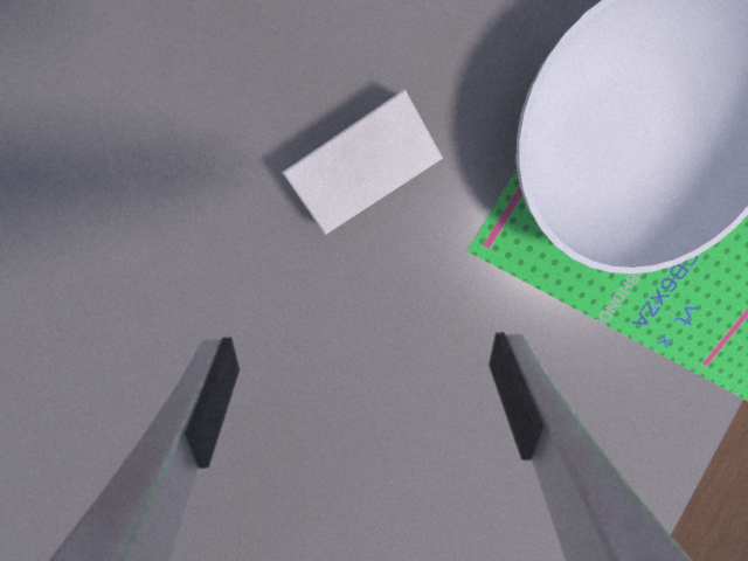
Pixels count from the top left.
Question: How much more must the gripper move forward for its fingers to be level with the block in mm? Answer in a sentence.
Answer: In the pointing direction, the distance still to close between the jaws and the block is 122 millimeters.

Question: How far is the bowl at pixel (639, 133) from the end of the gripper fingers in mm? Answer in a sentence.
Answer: The bowl is located 205 millimeters from the end effector's fingertips.

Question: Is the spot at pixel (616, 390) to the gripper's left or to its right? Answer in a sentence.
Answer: With respect to the fingers, the spot at pixel (616, 390) is located on the right.

